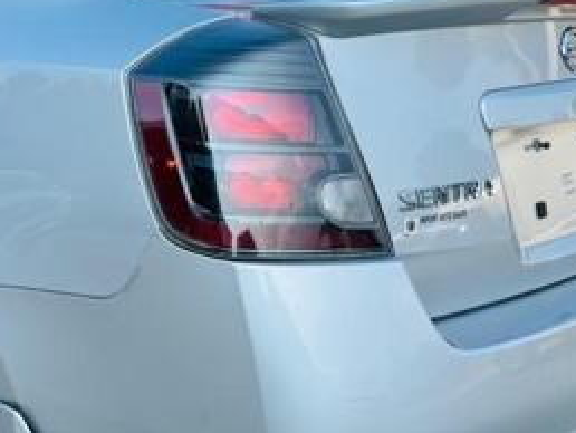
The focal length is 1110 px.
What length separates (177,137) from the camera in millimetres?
1610

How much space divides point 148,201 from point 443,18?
1.90ft

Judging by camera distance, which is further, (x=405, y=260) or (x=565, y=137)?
(x=565, y=137)

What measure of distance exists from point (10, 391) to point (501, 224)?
856mm

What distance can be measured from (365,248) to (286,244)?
125mm

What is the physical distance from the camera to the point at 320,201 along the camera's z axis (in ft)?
5.36

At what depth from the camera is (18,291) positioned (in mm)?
1757

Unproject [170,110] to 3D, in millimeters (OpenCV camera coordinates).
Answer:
(-171, -155, 1614)

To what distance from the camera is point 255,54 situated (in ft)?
5.35

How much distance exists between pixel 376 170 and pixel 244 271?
26cm

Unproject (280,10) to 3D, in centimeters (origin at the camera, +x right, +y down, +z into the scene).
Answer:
(-1, -31, 166)

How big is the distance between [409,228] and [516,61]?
16.7 inches

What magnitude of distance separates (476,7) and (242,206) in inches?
21.5

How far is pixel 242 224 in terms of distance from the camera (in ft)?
5.23

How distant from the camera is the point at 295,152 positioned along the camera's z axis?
1.63 meters

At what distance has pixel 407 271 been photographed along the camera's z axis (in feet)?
5.60

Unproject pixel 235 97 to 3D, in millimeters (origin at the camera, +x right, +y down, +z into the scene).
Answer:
(-76, -174, 1613)

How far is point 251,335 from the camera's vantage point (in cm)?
157

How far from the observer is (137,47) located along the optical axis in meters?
1.67
